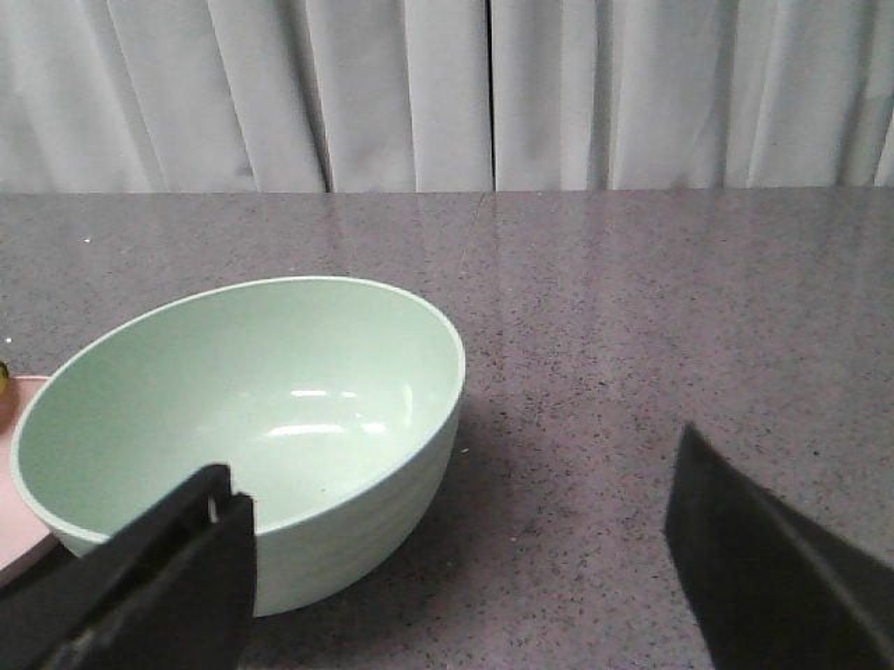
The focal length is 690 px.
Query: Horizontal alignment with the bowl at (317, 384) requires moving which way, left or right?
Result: left
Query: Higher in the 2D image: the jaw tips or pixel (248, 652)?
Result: the jaw tips
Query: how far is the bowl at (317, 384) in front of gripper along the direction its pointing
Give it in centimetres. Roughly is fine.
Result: approx. 27 centimetres
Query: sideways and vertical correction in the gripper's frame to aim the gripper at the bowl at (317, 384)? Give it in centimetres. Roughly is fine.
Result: left: 8 centimetres, down: 11 centimetres
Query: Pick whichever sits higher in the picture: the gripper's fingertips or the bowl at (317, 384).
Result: the bowl at (317, 384)
